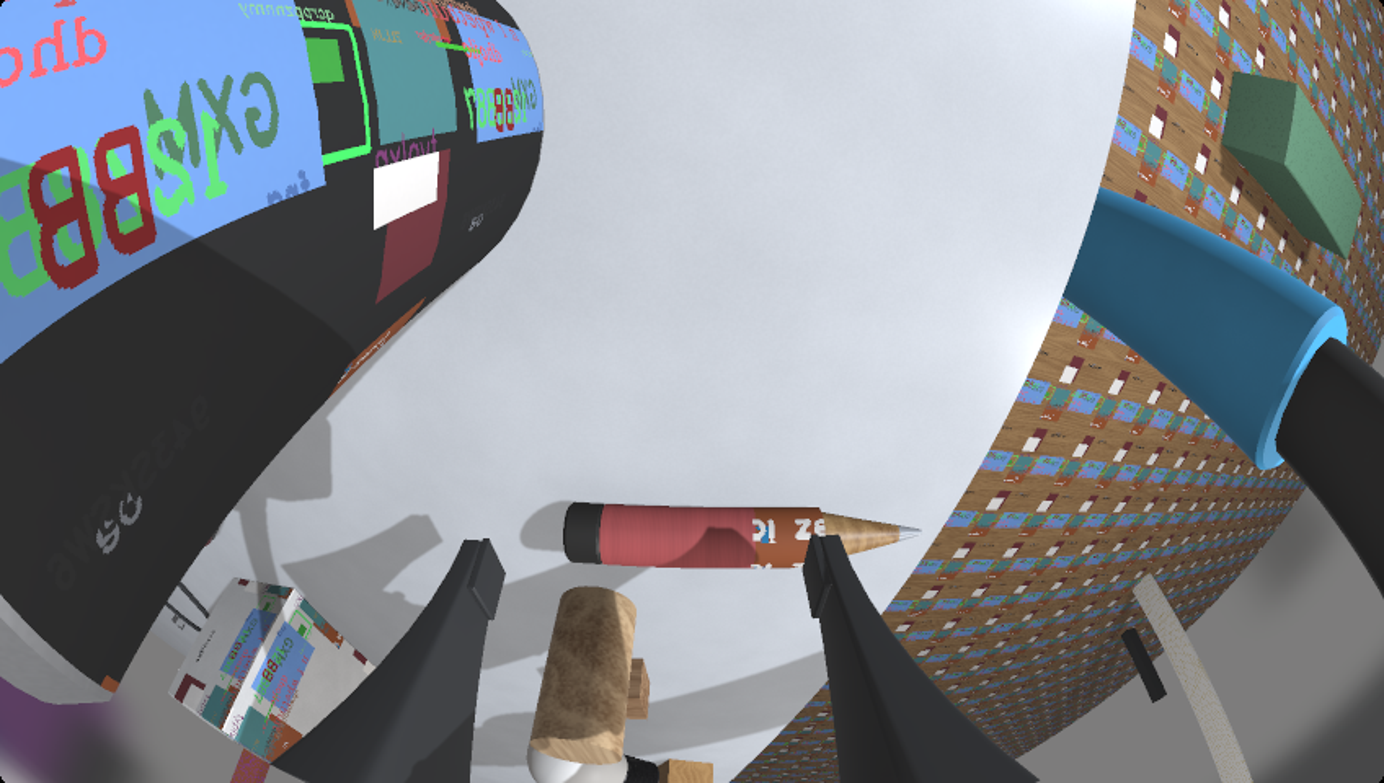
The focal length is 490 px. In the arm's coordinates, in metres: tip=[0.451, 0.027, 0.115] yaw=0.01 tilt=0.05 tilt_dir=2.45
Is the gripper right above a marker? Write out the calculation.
Marker: at (712, 535)
Spot straight below the gripper: (657, 470)
Gap right in the picture ≈ 0.015 m
Gap up in the picture ≈ -0.011 m
Picture right, in the arm's axes = (cos(yaw), sin(yaw)) = (cos(0.01), sin(0.01)) = (1.000, 0.010)
Picture up, in the arm's axes = (-sin(yaw), cos(yaw)) = (-0.010, 1.000)
Move = gap right × picture right + gap up × picture up = 0.015 × (1.000, 0.010) + (-0.011) × (-0.010, 1.000) = (0.015, -0.011) m
New position = tip + move = (0.451, 0.027) + (0.015, -0.011) = (0.466, 0.016) m
Length of the move = √(0.015² + (-0.011)²) = 0.019 m
Lined up (within 0.02 m)? 0.019 < 0.02, so yes
